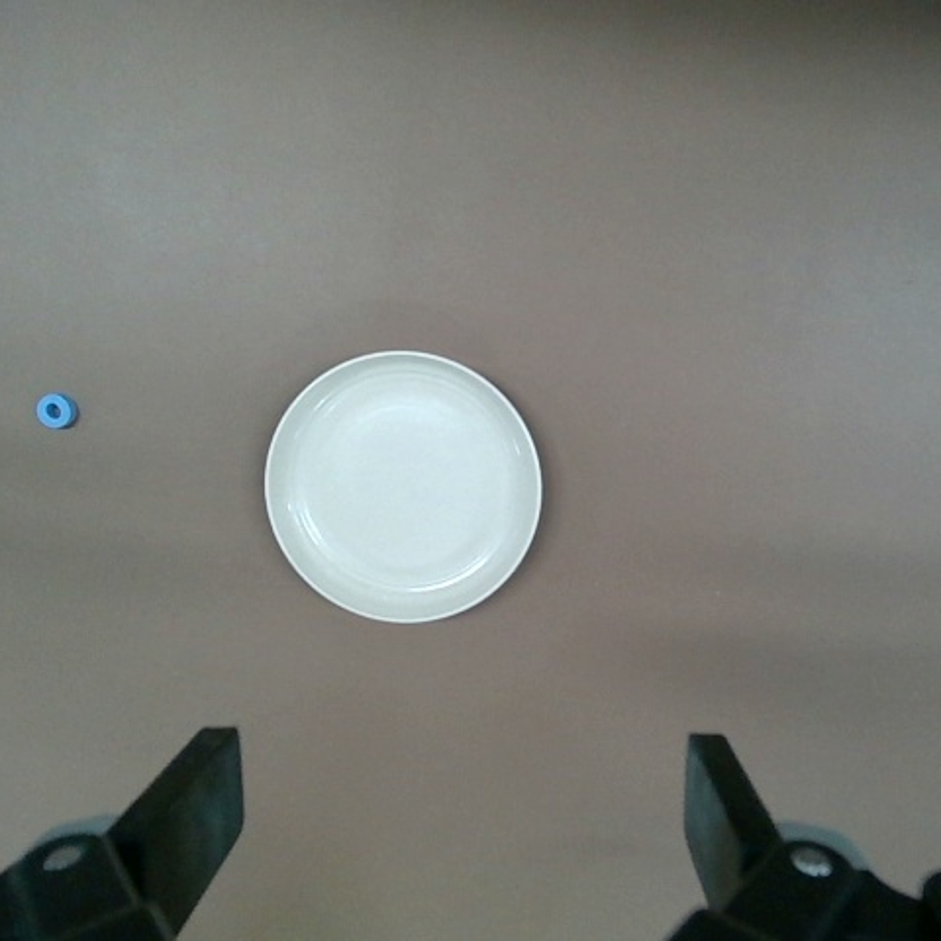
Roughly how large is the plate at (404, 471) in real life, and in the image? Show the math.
Actual size ~ 19.8 cm
Edges: (265, 487), (540, 487)
Size in pixels = 540 - 265 = 275 px
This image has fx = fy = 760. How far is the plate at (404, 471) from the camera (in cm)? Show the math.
Distance = focal length * actual size / size in pixels = 760 * 19.8 / 275 = 54.7 cm
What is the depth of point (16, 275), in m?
0.546
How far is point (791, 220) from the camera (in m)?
0.533
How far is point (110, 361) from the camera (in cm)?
55.6
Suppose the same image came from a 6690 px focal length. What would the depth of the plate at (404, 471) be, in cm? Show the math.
Distance = focal length * actual size / size in pixels = 6690 * 19.8 / 275 = 481.7 cm
